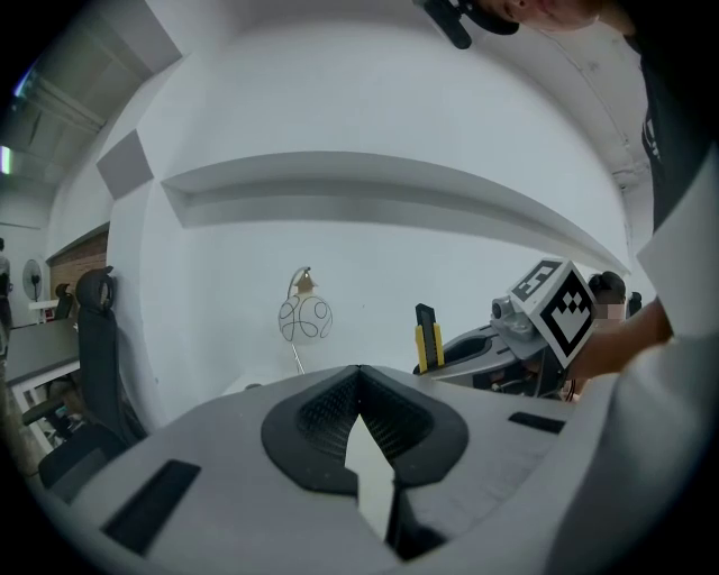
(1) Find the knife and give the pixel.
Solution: 424,337
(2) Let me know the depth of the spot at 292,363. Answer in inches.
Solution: around 22.2 inches
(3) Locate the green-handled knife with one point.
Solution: not in view
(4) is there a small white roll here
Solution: nope
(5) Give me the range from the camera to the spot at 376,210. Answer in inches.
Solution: around 21.7 inches
